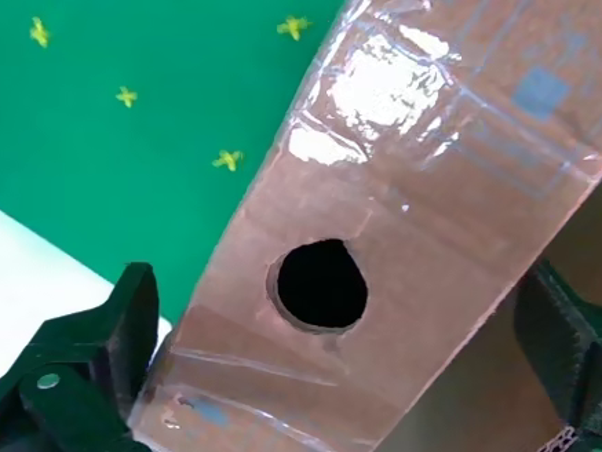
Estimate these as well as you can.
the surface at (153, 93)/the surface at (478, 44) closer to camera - the surface at (478, 44)
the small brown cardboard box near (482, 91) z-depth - 100 millimetres
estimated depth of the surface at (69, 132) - 365 millimetres
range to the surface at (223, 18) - 318 millimetres
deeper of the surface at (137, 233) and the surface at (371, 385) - the surface at (137, 233)
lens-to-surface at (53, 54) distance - 346 millimetres
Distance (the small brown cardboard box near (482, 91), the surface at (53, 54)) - 309 millimetres
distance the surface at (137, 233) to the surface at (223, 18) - 147 millimetres
